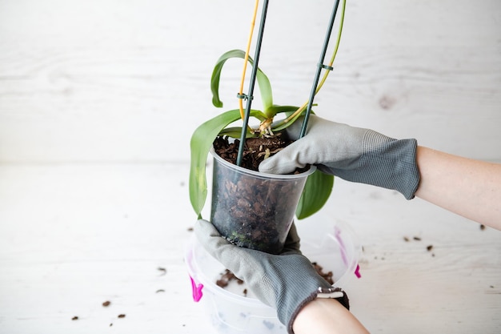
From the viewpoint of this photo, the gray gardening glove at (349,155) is 70.9 centimeters away.
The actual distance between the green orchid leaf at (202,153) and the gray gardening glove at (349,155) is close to 17.2 centimeters.
